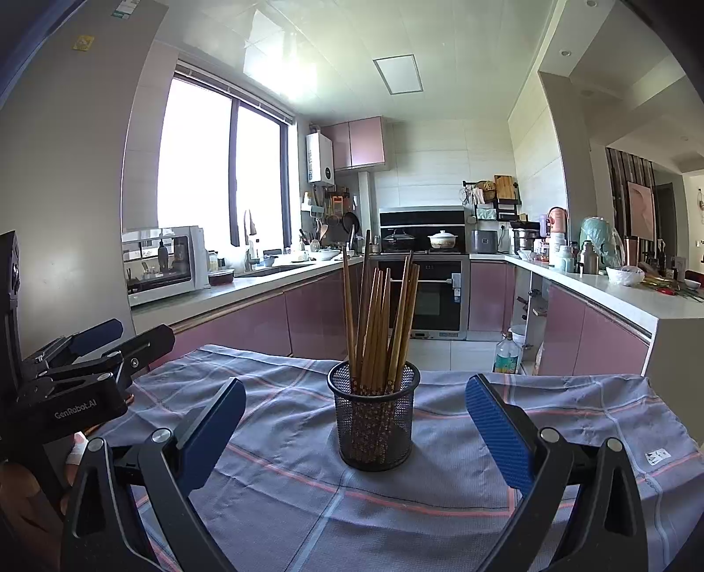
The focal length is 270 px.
Check whether the camera can see a plaid tablecloth. yep
